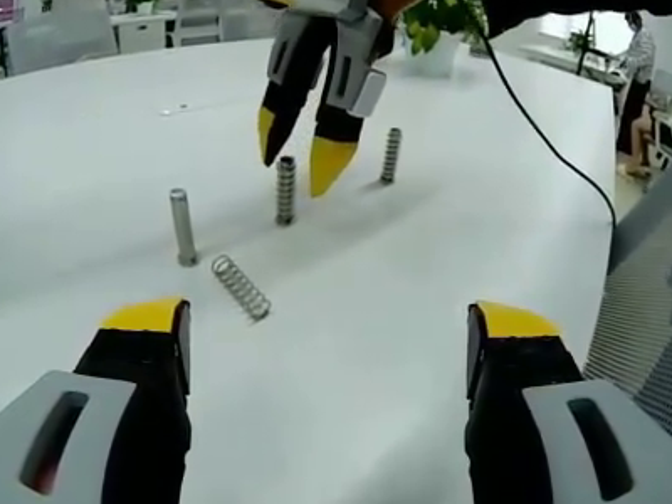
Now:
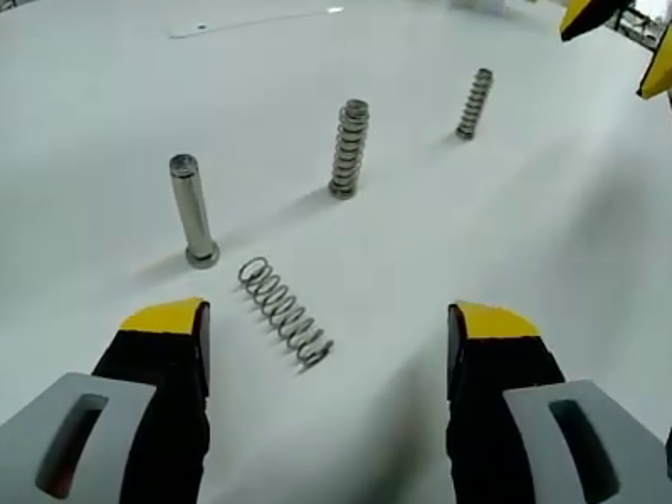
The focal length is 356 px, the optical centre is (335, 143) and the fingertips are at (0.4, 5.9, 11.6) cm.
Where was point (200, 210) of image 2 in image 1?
[188, 227]
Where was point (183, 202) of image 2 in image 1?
[178, 219]
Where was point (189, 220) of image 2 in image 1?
[180, 234]
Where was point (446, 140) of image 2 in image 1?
[372, 184]
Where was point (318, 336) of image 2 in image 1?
[263, 302]
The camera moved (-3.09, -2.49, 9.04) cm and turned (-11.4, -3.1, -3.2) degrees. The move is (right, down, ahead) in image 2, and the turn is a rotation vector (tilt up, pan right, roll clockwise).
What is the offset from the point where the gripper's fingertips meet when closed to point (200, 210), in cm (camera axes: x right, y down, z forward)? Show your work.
In image 1: (188, 227)
Lens distortion: large, but it has little effect on this depth
With the camera's turn undone = (188, 227) rotated by (11.4, 3.1, 3.2) degrees = (211, 146)
Disparity in y = 146 - 210 = -64 px
Pixels from centre = 146 - 143 = 3 px
Depth = (focal length * move down - pixels from centre * move ahead) / disparity = (356 * (-2.49) - 3 * 9.04) / (-64) = (-886.44 - 27.12) / (-64) = -913.56 / (-64) = 14.3 cm
Right of the camera: about -5.8 cm
Down from the camera: about 2.9 cm
From the fingertips = (right, down, depth) - fingertips = (-5.8, 2.9, 14.3) - (0.4, 5.9, 11.6) = (-6.2, -3.0, 2.7) cm
Between the fingers? no
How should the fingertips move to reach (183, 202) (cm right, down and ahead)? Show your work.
In image 1: (178, 219)
Lens distortion: too large to triangulate
Estimated depth: about 13.2 cm
Right of the camera: about -6.1 cm
Down from the camera: about 2.4 cm
From the fingertips = (right, down, depth) - fingertips = (-6.1, 2.4, 13.2) - (0.4, 5.9, 11.6) = (-6.5, -3.5, 1.6) cm
Between the fingers? no
